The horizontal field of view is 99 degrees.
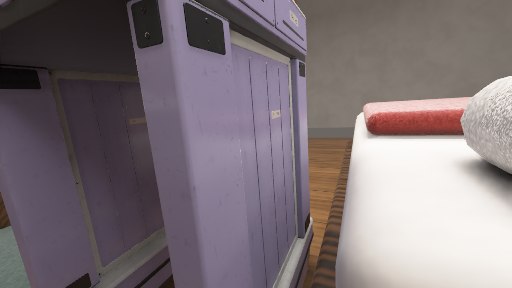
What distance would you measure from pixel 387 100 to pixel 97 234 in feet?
15.623

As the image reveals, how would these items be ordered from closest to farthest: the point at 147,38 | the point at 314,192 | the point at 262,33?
the point at 147,38, the point at 262,33, the point at 314,192

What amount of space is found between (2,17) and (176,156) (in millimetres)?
294

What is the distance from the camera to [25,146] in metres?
0.497

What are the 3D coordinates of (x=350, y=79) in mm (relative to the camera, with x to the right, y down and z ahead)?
(1878, -1282, 4400)

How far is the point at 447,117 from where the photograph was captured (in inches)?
27.82

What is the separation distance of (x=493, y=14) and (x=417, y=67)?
1.139 metres

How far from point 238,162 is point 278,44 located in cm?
32.0

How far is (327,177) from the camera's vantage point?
1.880 meters

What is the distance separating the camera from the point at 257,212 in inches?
18.37

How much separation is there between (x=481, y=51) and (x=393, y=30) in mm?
1341

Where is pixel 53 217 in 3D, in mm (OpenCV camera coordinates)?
(-498, 181, 545)

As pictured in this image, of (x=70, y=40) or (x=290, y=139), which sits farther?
(x=290, y=139)

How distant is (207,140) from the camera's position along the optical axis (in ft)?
0.894

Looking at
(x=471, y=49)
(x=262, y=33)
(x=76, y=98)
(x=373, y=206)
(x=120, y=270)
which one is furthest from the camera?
(x=471, y=49)

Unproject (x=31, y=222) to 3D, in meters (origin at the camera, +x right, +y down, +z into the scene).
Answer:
(-0.515, 0.180, 0.508)

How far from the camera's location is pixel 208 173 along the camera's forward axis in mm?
275

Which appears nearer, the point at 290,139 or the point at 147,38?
the point at 147,38

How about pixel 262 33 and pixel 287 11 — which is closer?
pixel 262 33

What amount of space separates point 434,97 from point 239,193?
15.936 ft

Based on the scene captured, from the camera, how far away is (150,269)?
2.472 feet

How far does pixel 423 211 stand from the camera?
0.981 ft

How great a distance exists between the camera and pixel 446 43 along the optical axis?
12.129 feet
